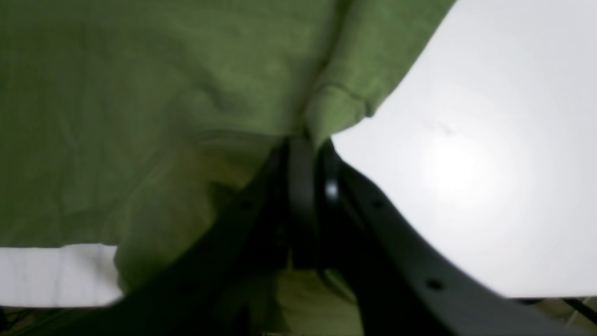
point x=25, y=88 distance to camera	6 in
point x=376, y=211 distance to camera	3 in
point x=547, y=192 distance to camera	7 in
point x=451, y=90 distance to camera	7 in
